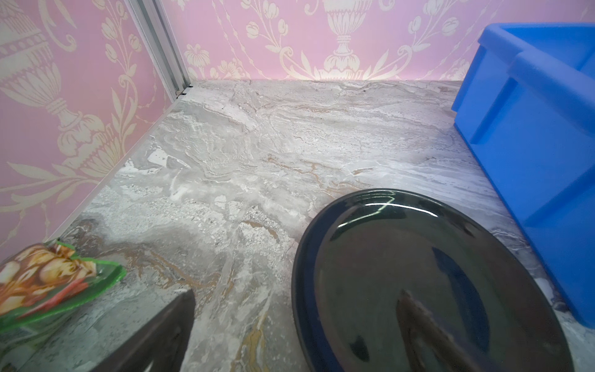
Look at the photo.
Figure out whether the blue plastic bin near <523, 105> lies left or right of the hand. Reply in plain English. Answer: For the blue plastic bin near <523, 105>, it's right.
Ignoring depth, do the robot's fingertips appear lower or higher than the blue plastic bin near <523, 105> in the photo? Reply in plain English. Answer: The robot's fingertips are lower in the photo.
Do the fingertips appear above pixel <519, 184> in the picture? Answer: No.
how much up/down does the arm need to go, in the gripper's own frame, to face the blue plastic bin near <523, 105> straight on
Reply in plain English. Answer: 6.5 cm up in the tool frame.
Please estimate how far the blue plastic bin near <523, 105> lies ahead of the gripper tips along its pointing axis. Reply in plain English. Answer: Around 10.6 cm forward.
